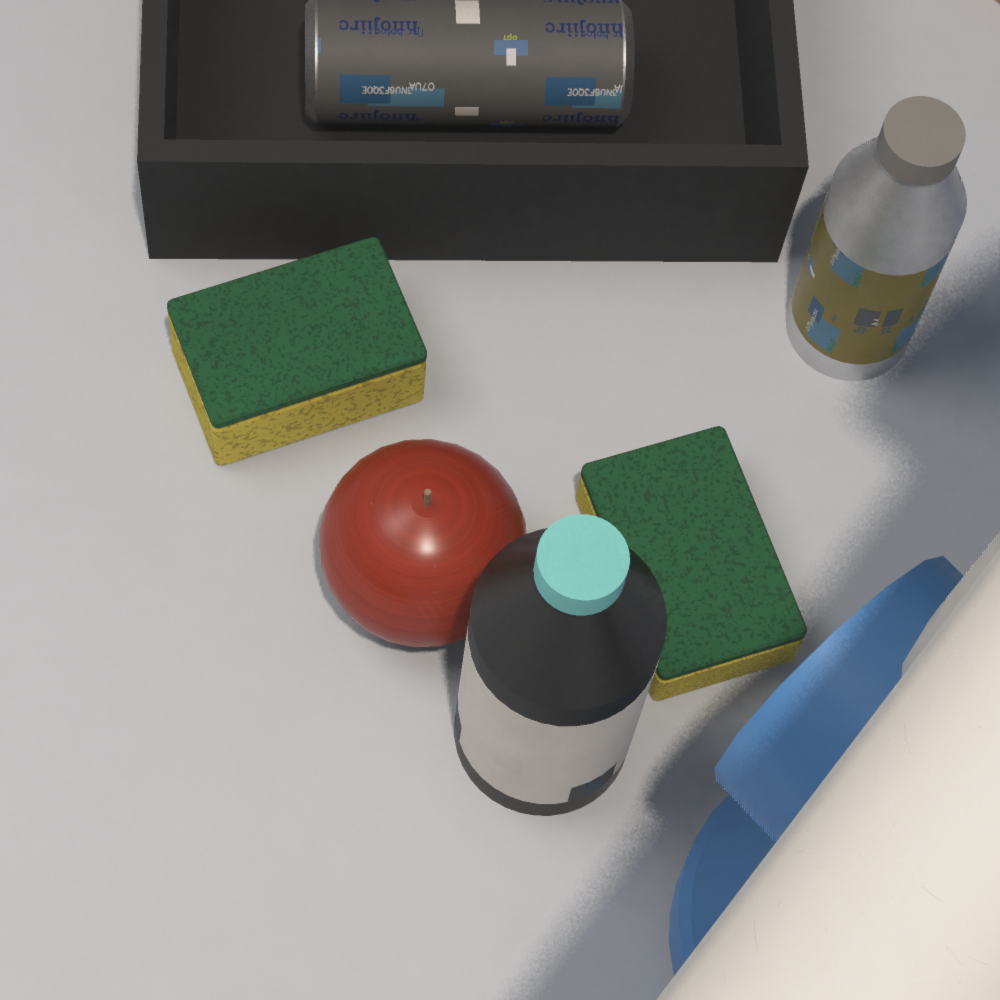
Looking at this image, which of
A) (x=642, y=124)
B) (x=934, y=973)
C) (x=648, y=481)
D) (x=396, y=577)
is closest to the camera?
(x=934, y=973)

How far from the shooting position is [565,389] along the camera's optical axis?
40.69 inches

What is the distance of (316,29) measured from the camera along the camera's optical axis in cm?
103.1

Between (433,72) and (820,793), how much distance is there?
54.1 cm

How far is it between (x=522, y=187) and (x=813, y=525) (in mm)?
177

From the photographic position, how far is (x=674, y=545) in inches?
38.42

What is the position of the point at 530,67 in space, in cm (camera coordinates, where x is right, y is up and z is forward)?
(1.2, 17.5, 103.6)

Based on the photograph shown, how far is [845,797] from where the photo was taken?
544 mm

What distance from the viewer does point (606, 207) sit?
1.020 meters

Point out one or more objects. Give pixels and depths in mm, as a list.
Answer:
- sponge [699,557]: 975 mm

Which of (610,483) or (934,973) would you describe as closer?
(934,973)

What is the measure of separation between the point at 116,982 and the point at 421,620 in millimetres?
171

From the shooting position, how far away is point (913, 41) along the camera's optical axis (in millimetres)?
1115

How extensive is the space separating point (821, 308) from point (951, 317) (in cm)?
8.0

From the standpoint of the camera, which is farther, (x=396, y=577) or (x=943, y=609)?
(x=396, y=577)

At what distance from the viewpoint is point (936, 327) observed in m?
1.056

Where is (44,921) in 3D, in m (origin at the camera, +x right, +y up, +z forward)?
(-0.166, -0.153, 0.930)

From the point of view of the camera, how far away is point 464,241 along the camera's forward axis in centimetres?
104.1
